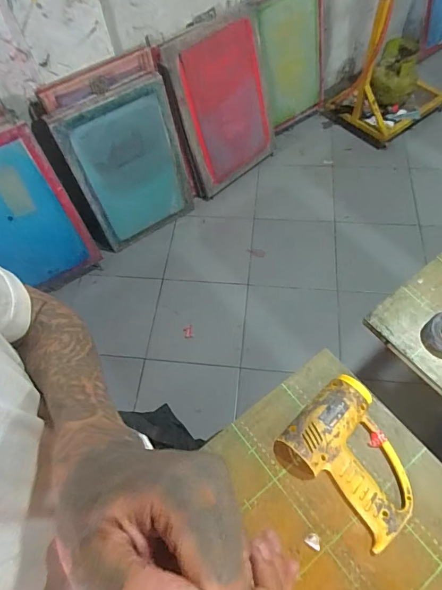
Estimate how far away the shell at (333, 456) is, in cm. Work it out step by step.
Opposite edges: (301, 410), (411, 517)
True size ≈ 21.6 cm
Size in the image = √((411 − 301)² + (517 − 410)²) = 153 px
Focal length ≈ 390 px
Distance = focal length × true size / size in the image = 390 × 21.6 / 153 = 55.1 cm
